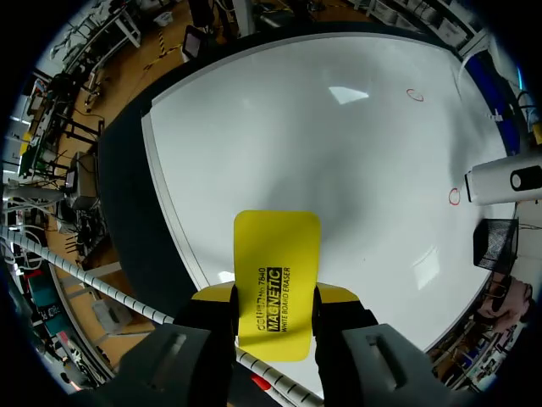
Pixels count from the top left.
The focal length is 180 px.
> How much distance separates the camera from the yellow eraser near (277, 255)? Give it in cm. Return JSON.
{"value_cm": 9.1}
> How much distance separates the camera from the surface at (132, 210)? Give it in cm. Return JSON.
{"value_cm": 17.7}
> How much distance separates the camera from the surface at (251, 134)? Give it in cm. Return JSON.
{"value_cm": 17.3}
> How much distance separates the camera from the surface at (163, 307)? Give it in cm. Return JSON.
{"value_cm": 17.3}
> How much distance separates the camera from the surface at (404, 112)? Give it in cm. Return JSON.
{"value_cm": 16.8}
